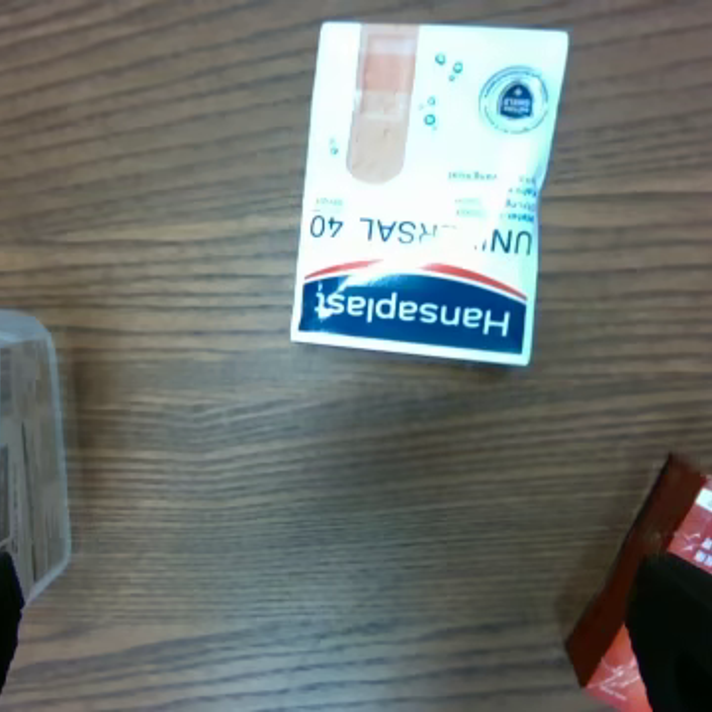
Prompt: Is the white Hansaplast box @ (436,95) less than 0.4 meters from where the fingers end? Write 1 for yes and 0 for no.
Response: 1

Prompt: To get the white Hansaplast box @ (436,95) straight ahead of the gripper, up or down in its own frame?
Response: up

